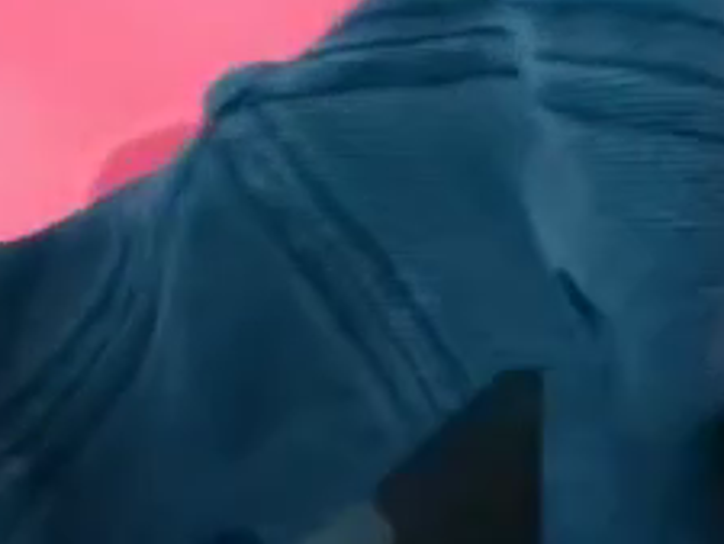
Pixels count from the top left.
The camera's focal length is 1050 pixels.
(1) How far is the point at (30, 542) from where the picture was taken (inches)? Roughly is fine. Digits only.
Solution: 5
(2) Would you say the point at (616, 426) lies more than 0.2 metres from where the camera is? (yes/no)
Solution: No
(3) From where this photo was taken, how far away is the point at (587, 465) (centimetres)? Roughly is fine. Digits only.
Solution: 10
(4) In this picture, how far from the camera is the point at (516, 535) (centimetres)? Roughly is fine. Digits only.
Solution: 8
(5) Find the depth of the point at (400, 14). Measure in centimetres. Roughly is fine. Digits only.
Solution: 12
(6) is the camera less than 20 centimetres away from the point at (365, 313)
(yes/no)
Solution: Yes
